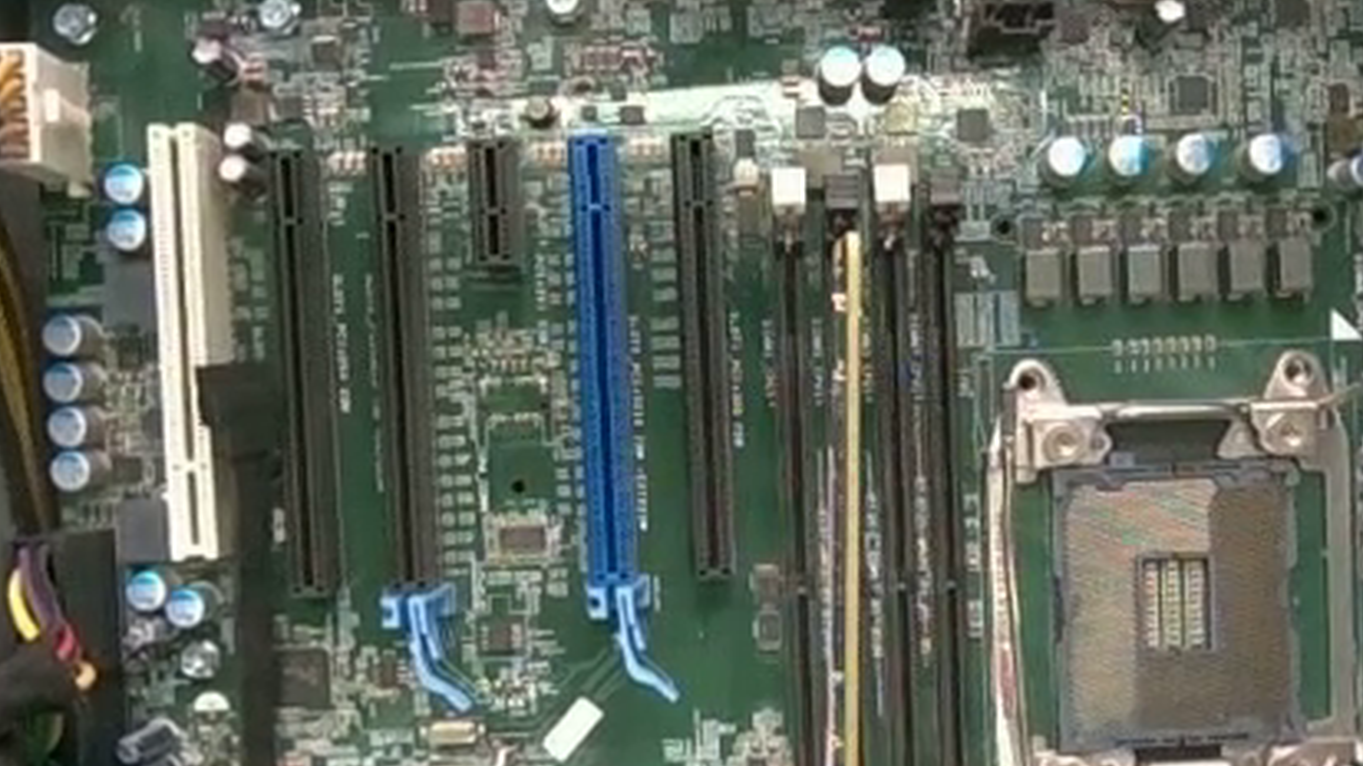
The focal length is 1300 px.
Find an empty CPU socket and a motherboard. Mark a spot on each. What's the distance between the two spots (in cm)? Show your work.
Empty CPU socket: pixel (1176, 605), depth ≈ 27.1 cm
Motherboard: pixel (513, 473), depth ≈ 26.9 cm
Difference in the image plane ≈ 14.1 cm
Depth difference = 27.1 - 26.9 = 0.2 cm
Straight-line distance = sqrt(difference in the image plane^2 + depth difference^2) = sqrt(14.1^2 + 0.2^2) = 14.1 cm
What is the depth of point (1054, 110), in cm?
26.8
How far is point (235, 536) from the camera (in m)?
0.256
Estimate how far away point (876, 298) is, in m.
0.267
